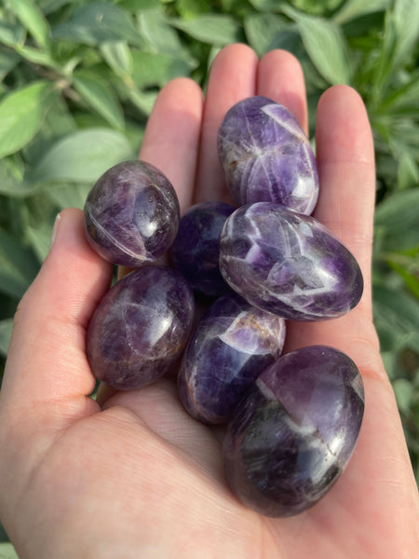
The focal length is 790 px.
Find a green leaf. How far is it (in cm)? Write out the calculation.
Location: (82, 156)
Edges: (32, 175), (128, 141)
Size in pixels = √((128 - 32)² + (175 - 141)²) = 102 px
Real size ≈ 3.4 cm
Depth = focal length · real size / size in pixels = 790 · 3.4 / 102 = 26.3 cm
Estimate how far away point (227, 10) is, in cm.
31.3
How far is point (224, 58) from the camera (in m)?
0.28
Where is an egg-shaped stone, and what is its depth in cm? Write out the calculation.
Location: (295, 431)
Edges: (252, 508), (338, 351)
Size in pixels = √((338 - 252)² + (508 - 351)²) = 179 px
Real size ≈ 4.4 cm
Depth = focal length · real size / size in pixels = 790 · 4.4 / 179 = 19.4 cm
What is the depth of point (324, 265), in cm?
20.7
